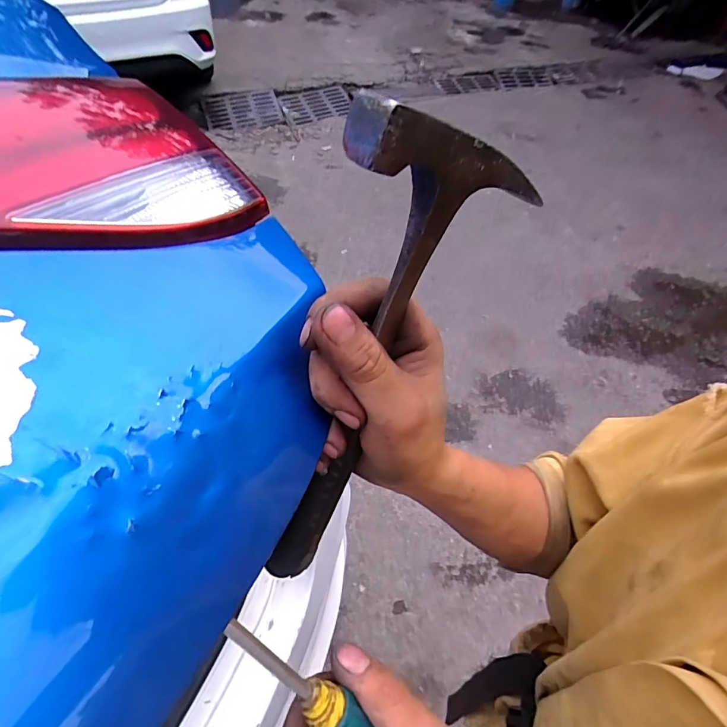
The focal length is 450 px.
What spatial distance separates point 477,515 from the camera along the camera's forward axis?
0.308 metres

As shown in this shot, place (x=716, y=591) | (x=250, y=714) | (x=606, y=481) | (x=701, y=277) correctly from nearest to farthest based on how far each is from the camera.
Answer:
(x=716, y=591)
(x=606, y=481)
(x=250, y=714)
(x=701, y=277)

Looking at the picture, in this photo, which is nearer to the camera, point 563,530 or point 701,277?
point 563,530

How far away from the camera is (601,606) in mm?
301

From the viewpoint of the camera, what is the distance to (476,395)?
1.864 metres

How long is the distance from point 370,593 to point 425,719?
131.1cm

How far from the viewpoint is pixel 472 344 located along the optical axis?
2.076 meters

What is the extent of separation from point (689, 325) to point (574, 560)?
220.6cm

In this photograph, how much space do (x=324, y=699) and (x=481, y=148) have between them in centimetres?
23.9

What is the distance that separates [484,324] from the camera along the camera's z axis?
2.170m

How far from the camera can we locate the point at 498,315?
2.212m

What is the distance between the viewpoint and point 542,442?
1.622 m

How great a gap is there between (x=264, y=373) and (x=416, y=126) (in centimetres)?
12.3

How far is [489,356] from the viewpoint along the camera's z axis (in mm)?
2016

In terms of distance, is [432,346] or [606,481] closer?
[432,346]

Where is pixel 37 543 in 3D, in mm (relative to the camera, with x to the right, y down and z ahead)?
(-100, 55, 139)

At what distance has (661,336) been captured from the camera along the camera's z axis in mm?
2022

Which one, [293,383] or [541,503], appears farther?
[541,503]

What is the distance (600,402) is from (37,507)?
6.435ft

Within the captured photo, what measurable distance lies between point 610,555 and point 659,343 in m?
2.060

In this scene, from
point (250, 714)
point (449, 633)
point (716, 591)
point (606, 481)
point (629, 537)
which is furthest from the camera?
point (449, 633)

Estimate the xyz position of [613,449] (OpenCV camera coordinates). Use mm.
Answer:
(179, 62, 324)

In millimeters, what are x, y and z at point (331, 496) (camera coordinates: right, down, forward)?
(-19, 80, 272)
